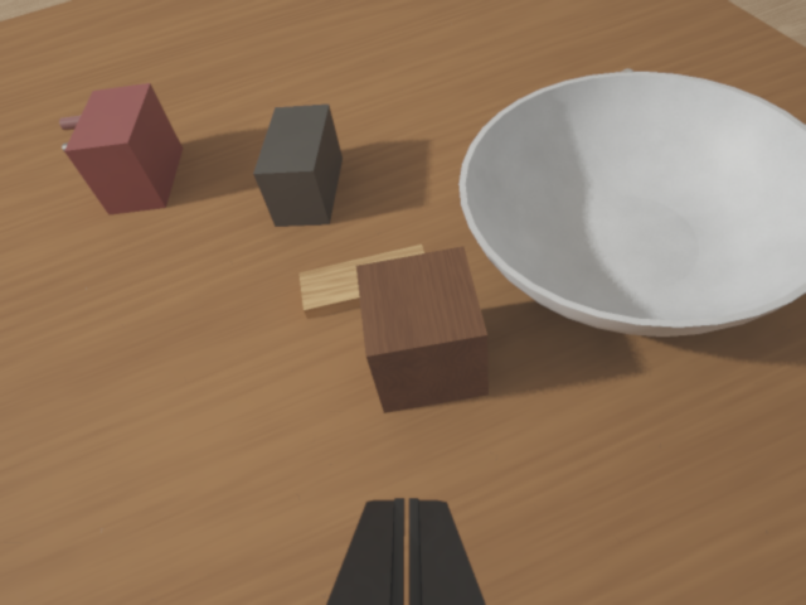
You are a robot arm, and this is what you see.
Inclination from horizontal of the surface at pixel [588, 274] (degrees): 0
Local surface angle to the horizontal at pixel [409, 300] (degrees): 0
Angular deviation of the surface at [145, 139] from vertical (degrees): 0
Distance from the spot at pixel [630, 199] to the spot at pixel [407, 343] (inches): 7
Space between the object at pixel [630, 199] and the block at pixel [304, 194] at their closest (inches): 3
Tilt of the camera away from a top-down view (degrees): 38
